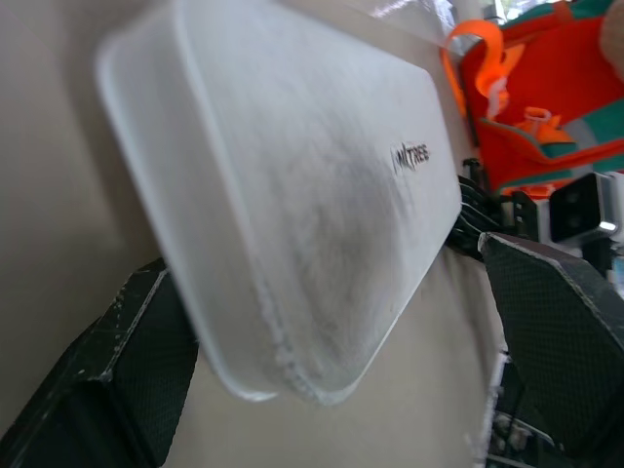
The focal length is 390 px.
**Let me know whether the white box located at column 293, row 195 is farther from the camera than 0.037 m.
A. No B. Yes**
B.

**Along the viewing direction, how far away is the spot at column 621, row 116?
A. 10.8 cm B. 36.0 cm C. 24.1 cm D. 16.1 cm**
B.

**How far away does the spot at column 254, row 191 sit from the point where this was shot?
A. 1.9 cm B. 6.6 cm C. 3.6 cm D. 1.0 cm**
B.

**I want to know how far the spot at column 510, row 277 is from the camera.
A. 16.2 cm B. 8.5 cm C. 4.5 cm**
B.

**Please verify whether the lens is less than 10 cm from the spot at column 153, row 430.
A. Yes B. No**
A.

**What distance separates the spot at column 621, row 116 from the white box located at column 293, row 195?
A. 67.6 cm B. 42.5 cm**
B.

